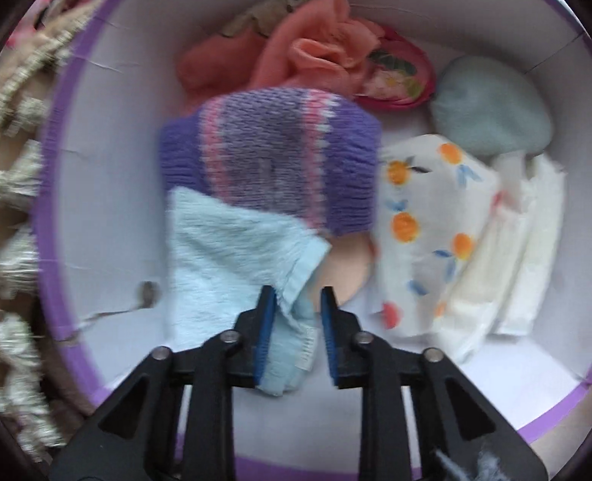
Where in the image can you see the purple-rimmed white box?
(48, 192)

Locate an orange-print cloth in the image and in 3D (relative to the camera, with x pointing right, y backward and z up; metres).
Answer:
[427,231], at (0.071, -0.111, 0.004)

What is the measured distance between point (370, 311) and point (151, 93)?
19.5 centimetres

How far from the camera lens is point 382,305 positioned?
0.440 ft

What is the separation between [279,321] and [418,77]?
0.542ft

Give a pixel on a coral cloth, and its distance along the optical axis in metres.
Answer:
(295,53), 0.085 metres

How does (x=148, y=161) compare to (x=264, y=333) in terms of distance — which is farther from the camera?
(x=148, y=161)

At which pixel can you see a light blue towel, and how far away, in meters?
(226, 257), 0.116 meters

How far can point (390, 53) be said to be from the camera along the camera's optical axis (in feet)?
0.33

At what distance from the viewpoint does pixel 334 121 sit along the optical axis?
0.294 ft

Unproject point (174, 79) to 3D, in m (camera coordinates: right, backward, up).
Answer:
(-0.081, -0.110, 0.105)

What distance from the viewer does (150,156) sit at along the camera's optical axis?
0.11 meters

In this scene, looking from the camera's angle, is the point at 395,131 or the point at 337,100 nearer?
the point at 337,100

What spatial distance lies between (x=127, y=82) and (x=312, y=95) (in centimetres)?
10.0

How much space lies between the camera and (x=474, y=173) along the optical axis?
0.10 meters

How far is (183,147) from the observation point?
0.11 meters

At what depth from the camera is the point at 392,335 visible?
0.455ft

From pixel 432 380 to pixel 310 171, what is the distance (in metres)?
0.10

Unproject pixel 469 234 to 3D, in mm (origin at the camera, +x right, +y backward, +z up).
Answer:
(90, -97, 2)

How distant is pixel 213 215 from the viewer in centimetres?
11.1
